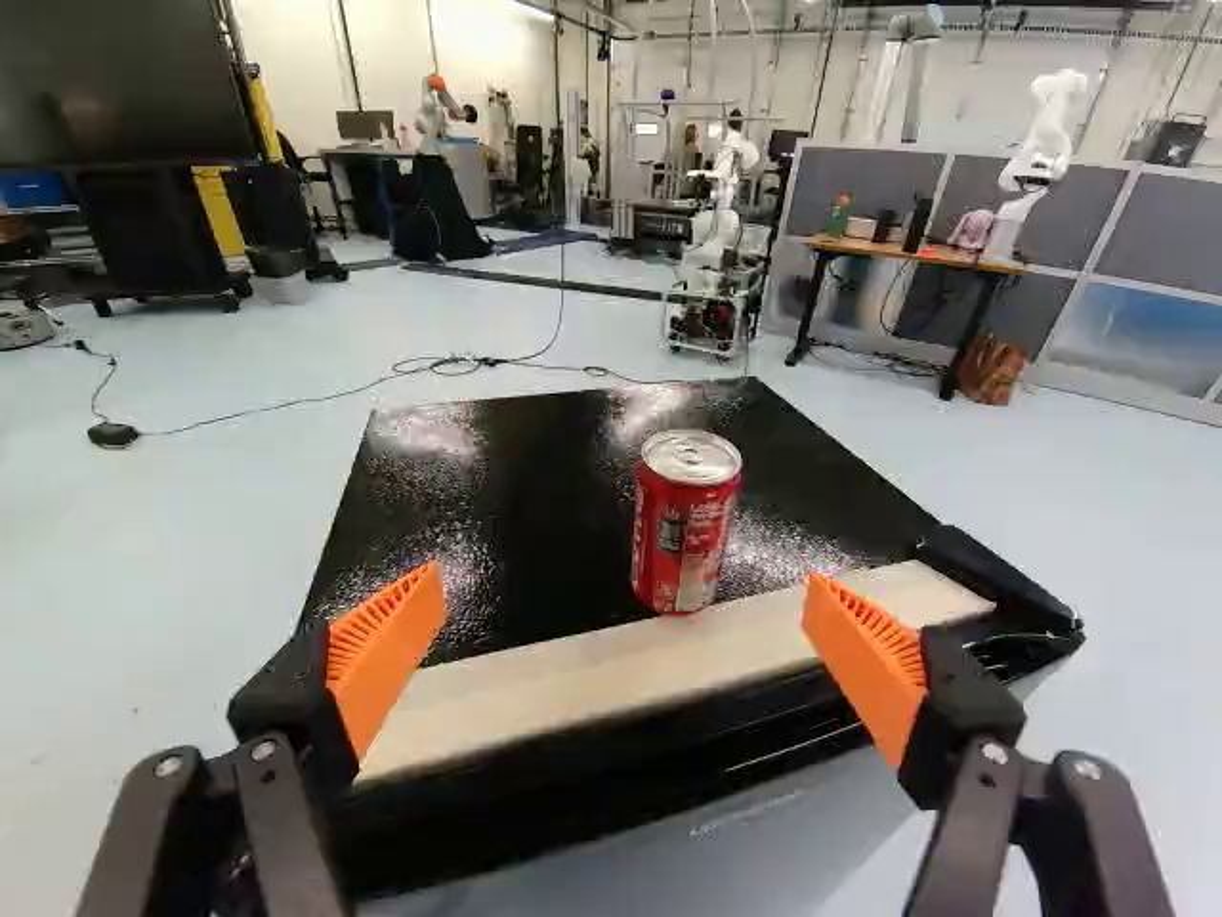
[request] Give me the width of the can at (686,522), please. A rough figure will do.
[reply] 55mm, roughly.
[request] Estimate the true distance between the desk at (907,251) and the pale strip at (575,694). A rough figure will do.
[reply] I get 3029mm.
[request] which one is more distant the desk at (907,251) or the pale strip at (575,694)
[reply] The farther one is the desk.
[request] The length of the can at (686,522) is what? A rough figure will do.
[reply] around 113mm
